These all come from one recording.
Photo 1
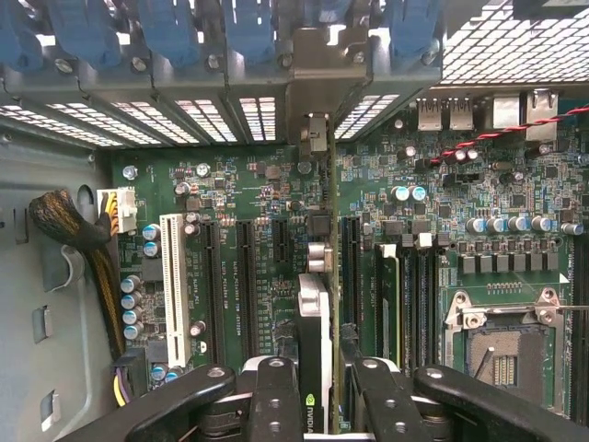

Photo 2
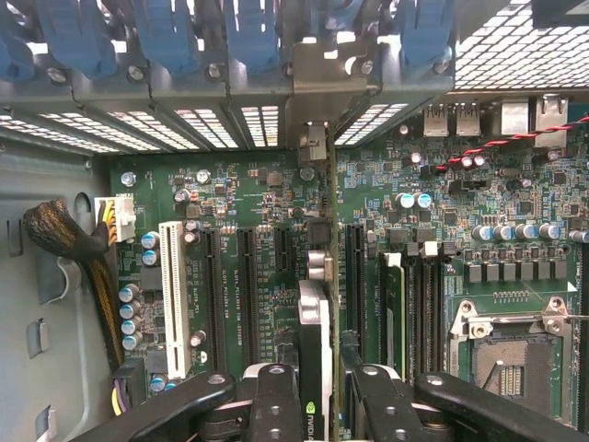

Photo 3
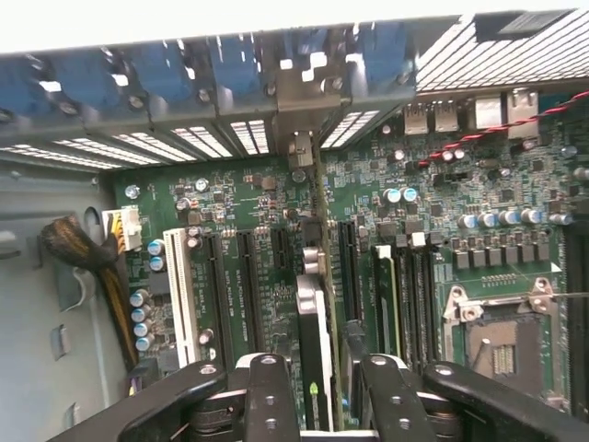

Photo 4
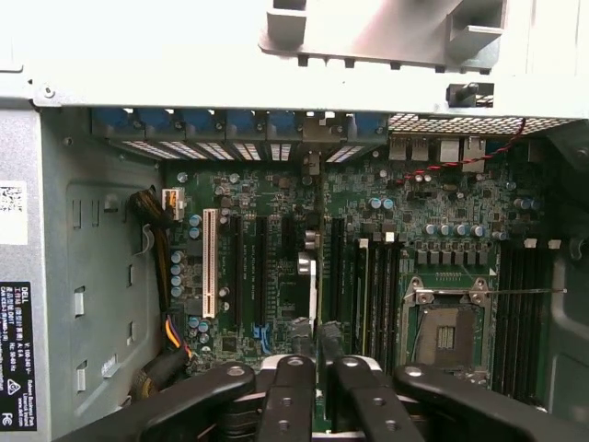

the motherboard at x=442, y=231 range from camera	11.6 inches
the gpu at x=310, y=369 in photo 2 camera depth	5.4 inches
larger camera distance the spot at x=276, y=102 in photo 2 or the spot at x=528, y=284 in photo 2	the spot at x=528, y=284 in photo 2
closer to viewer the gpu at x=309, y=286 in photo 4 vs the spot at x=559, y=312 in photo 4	the gpu at x=309, y=286 in photo 4
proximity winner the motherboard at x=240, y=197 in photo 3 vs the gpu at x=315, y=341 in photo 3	the gpu
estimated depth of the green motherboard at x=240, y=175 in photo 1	8.3 inches
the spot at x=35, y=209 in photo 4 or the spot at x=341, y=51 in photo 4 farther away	the spot at x=341, y=51 in photo 4
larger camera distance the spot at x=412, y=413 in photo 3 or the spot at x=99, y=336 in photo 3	the spot at x=99, y=336 in photo 3
